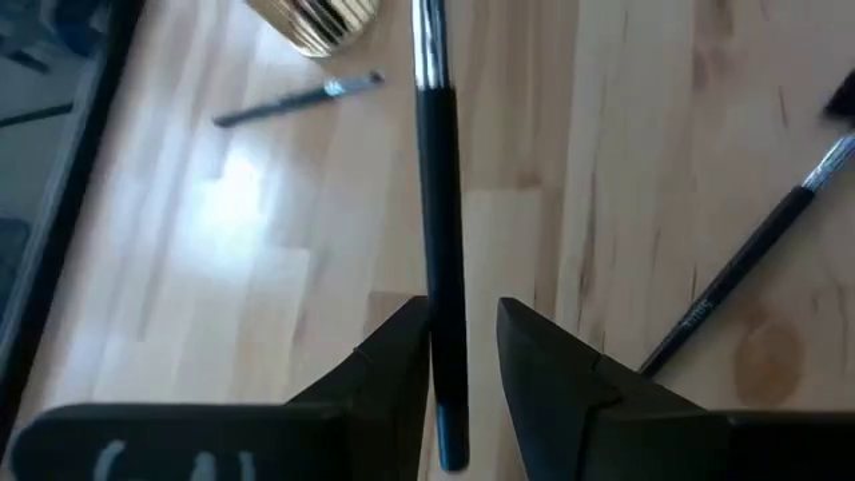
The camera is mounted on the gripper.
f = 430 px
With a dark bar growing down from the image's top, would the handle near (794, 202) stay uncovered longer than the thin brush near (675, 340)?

no

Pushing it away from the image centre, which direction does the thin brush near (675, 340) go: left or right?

right

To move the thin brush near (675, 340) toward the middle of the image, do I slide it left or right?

left

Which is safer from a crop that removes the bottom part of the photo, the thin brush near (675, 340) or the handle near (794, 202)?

the handle

